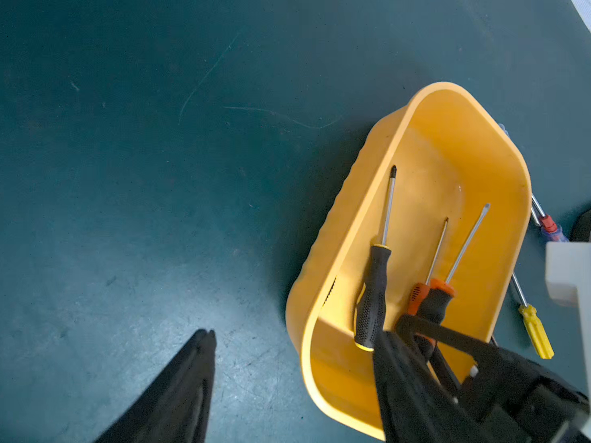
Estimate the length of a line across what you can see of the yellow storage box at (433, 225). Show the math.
Physical span ≈ 23.9 cm
Opposite edges: (336, 419), (489, 115)
Apparent span = √((489 - 336)² + (419 - 115)²) = 340 px
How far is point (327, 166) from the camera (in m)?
0.24
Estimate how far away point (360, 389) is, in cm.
22.2
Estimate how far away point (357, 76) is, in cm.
25.1
